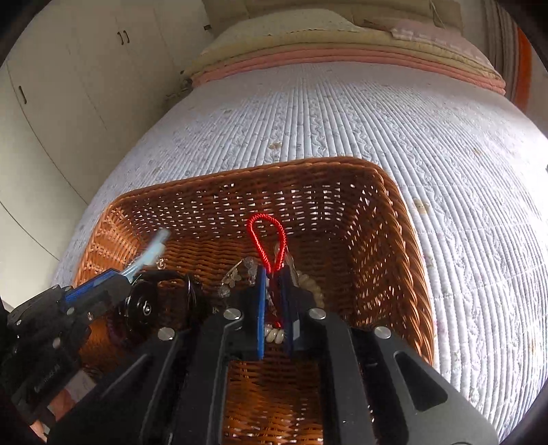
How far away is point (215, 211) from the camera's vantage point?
18.4 cm

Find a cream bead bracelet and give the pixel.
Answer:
(308, 283)

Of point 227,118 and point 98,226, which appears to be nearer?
point 98,226

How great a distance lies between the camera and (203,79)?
2.612 feet

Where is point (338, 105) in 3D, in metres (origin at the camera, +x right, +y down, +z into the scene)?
(0.130, -0.233, 0.356)

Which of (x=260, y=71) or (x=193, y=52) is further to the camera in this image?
(x=193, y=52)

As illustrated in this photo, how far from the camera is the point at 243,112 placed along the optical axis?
0.412 metres

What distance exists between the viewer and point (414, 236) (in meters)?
0.100

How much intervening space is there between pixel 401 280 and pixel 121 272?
0.581 ft

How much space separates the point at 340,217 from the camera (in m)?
0.167

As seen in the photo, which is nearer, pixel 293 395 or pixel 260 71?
pixel 293 395

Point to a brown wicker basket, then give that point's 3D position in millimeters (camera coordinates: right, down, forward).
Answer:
(390, 212), at (71, -6, 113)

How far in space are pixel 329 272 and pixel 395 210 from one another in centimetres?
7.1

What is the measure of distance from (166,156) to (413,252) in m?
0.423

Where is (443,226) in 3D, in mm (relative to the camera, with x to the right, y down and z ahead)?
(174, 3, 163)

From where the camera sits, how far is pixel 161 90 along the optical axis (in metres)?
1.262

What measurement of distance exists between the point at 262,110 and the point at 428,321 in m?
0.444

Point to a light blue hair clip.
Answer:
(151, 252)

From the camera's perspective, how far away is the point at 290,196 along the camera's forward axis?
0.165 m

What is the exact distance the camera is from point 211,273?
172 mm
